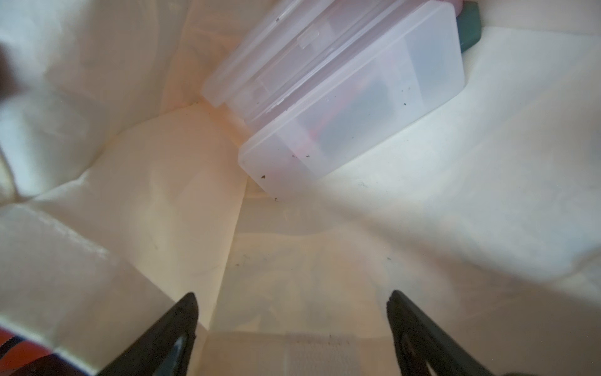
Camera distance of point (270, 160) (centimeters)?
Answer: 20.3 centimeters
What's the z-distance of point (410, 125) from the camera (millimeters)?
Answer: 186 millimeters
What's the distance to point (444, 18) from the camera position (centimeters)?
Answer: 13.7 centimeters
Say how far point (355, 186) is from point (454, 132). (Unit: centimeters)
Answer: 8.2 centimeters
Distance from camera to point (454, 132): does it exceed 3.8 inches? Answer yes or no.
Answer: Yes
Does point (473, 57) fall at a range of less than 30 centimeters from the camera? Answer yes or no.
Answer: Yes
